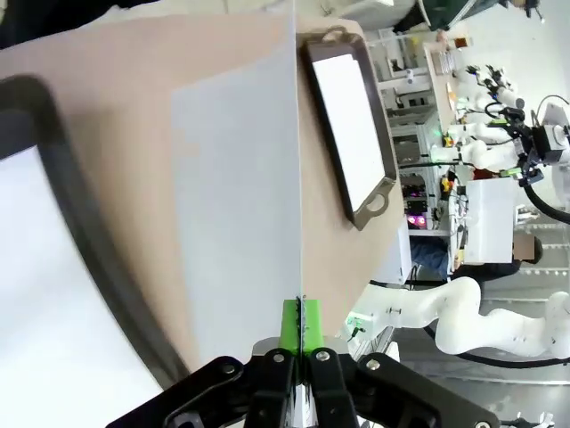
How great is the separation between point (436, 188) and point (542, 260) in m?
3.00

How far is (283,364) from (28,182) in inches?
9.75

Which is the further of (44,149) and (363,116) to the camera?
(363,116)

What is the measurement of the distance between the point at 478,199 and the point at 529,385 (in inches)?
85.16

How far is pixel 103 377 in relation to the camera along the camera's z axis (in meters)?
0.25

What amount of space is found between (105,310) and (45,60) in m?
0.24

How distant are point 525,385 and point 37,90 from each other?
3860 mm

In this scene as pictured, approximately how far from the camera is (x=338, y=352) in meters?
0.11

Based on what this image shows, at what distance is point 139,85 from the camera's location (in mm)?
291

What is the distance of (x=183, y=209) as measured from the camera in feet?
1.09

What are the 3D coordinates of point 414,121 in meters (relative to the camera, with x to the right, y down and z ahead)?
(0.951, -0.702, 2.137)

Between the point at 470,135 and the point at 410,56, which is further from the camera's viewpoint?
the point at 410,56

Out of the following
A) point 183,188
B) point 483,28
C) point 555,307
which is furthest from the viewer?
point 483,28

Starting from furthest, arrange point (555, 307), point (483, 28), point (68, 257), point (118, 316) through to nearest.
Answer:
point (483, 28)
point (555, 307)
point (118, 316)
point (68, 257)

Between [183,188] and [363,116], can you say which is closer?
[183,188]

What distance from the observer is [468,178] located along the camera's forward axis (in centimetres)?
221.8

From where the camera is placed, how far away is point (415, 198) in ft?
7.33

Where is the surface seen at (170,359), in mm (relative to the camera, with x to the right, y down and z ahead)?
(-119, 148, 301)

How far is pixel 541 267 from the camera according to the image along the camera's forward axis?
3385mm

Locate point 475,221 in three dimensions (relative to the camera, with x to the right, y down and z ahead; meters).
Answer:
(1.383, 0.022, 2.043)

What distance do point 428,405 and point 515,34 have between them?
4.85 m

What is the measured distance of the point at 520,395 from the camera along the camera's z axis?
7.361ft

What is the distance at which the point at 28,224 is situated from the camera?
205 millimetres
